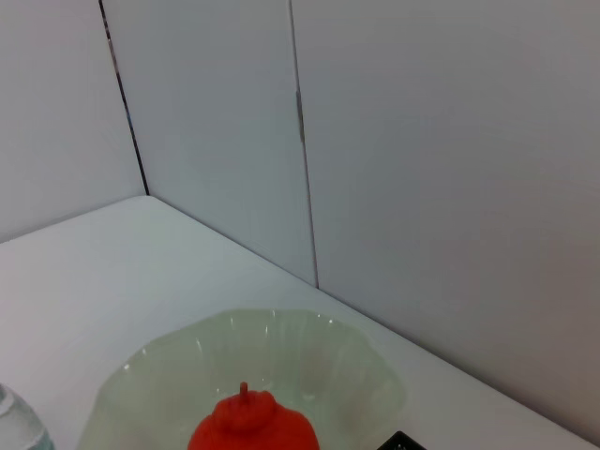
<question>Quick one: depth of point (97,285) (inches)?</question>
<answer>Approx. 25.5 in.</answer>
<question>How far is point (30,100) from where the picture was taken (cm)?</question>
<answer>Approx. 73.6 cm.</answer>
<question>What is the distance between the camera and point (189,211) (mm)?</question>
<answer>Approx. 782 mm.</answer>
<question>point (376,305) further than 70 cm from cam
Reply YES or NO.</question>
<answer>NO.</answer>
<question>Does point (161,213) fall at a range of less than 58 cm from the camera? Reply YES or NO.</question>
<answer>NO.</answer>
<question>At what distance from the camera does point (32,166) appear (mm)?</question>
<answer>Approx. 765 mm.</answer>
